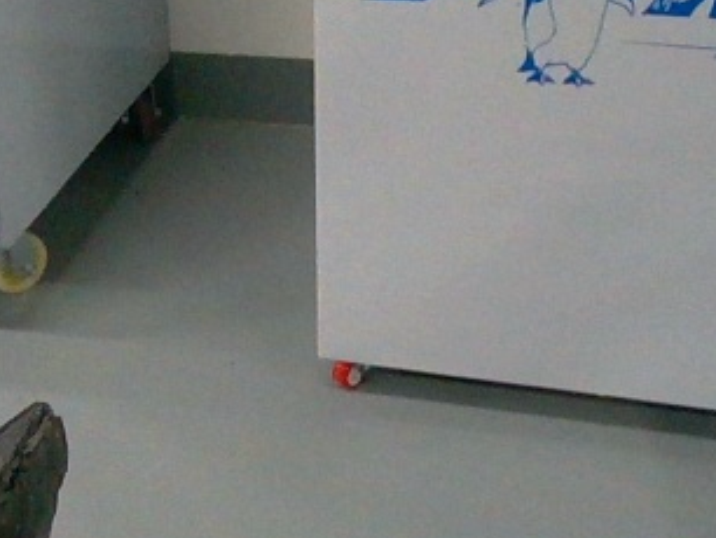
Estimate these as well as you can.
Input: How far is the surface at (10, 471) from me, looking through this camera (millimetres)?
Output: 86
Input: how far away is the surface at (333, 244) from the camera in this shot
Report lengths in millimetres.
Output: 725
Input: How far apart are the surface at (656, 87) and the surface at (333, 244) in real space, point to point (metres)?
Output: 0.262
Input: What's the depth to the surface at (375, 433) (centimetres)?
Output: 84.2
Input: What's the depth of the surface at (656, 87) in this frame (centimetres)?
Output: 62.9
